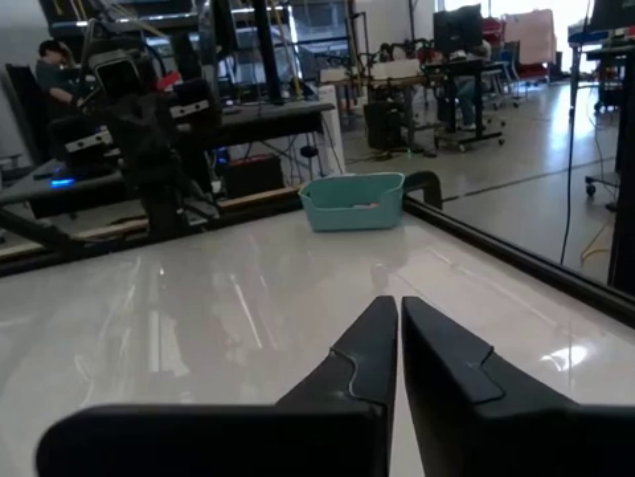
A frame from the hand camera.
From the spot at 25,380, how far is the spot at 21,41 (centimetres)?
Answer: 589.6 cm
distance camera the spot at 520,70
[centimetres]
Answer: 499.8 cm
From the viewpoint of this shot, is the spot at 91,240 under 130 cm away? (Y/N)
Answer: Y
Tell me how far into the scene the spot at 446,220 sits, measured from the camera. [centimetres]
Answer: 58.3 cm
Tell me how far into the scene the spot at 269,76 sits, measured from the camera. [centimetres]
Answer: 139.0 cm
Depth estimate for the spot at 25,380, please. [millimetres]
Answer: 408 mm
